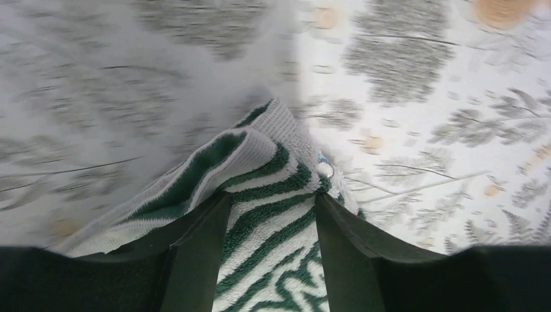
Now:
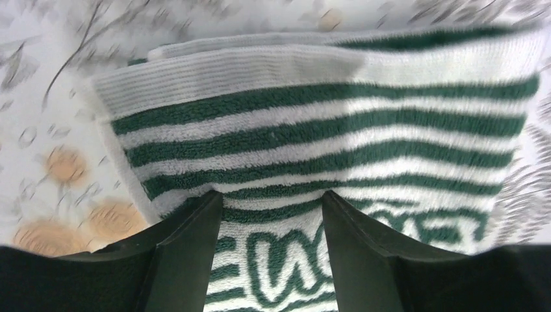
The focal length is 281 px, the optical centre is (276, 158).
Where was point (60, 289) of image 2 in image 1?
on the gripper
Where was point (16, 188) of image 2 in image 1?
hidden
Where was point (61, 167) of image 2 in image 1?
hidden
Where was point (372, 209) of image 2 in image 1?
hidden
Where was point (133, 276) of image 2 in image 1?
on the gripper
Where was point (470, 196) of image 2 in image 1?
hidden
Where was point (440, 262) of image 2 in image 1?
on the gripper
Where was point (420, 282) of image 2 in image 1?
on the gripper
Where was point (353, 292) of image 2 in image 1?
on the gripper
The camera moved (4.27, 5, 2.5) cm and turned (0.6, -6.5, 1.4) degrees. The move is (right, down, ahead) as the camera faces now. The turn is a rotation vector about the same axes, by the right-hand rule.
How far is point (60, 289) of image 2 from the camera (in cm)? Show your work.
In image 1: it moves with the camera, so can't triangulate
Estimated depth ~ 4.2 cm
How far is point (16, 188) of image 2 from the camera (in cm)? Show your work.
In image 1: hidden, so can't triangulate
Estimated depth ~ 13.9 cm
